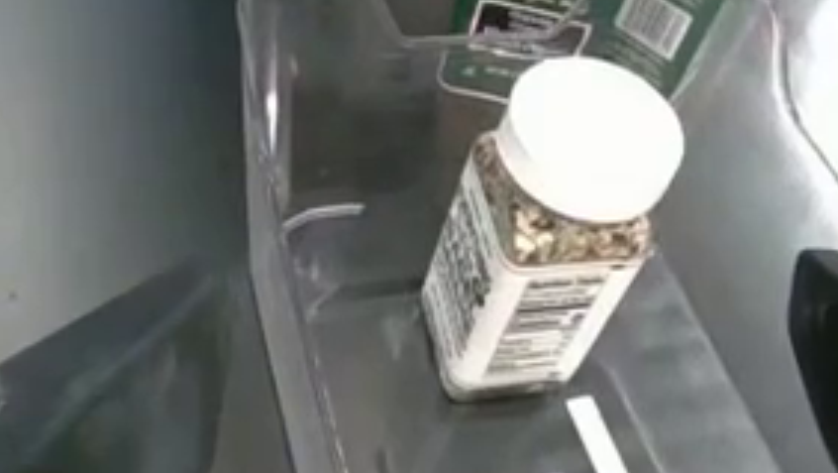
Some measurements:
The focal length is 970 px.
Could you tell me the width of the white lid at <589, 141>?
1.7 inches
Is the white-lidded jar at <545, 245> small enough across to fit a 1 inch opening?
No
